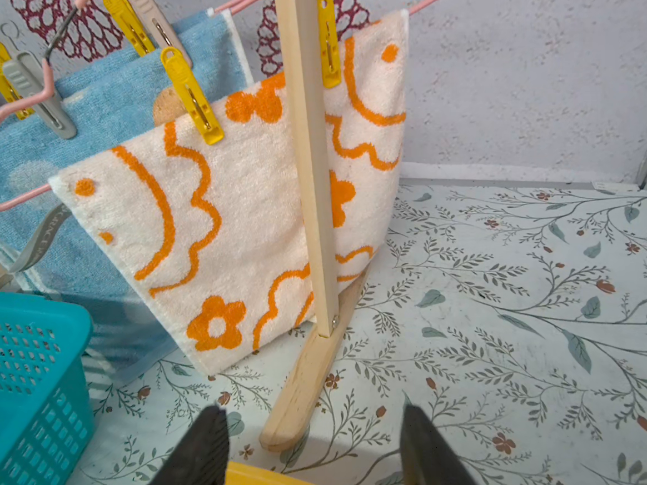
Prompt: Where along the depth axis is pixel 387,332, counting from the camera?
Response: 37.1 centimeters

Prompt: So how far away from us is pixel 33,197 in this picture?
Response: 26.5 centimeters

Prompt: Find the depth of pixel 545,112.
Response: 50.1 centimeters

Prompt: Please estimate how far pixel 545,112 lies from pixel 609,12.
Response: 11.8 centimeters

Prompt: Next: pixel 609,12 or pixel 105,98, which is closer to the camera?
Response: Pixel 105,98

Prompt: Quick one: pixel 231,400 nearer the lens than pixel 486,154? Return a boolean.
Response: True

